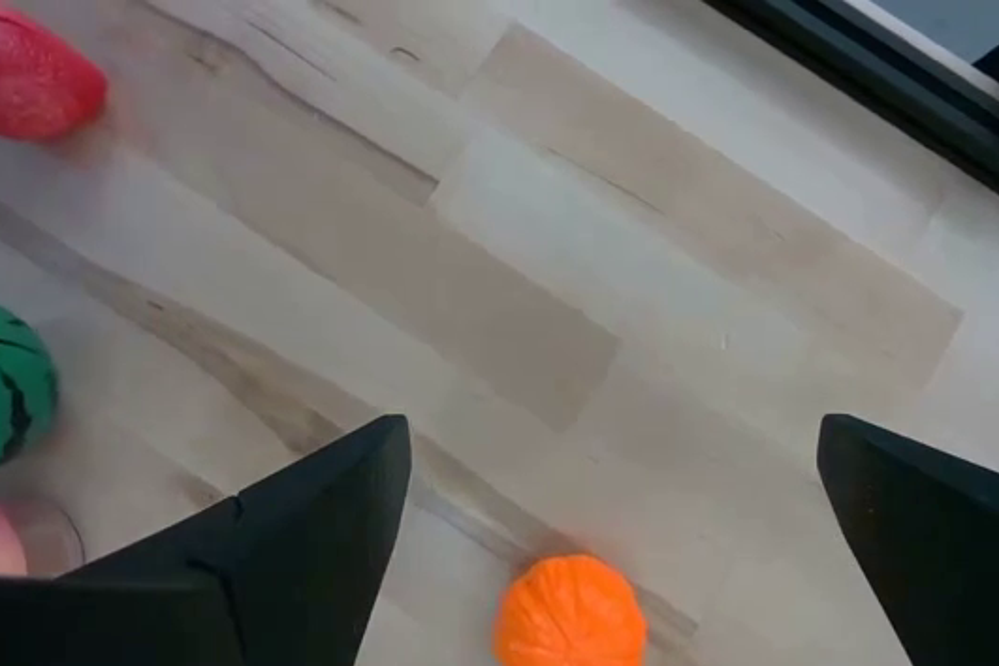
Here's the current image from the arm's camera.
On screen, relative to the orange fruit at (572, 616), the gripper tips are higher.
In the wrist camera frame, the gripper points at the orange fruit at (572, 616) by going down.
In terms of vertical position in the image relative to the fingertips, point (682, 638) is further down.
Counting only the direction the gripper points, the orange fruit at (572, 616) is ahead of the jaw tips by 6.0 cm.
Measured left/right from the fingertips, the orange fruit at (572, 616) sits 1.2 cm to the left.
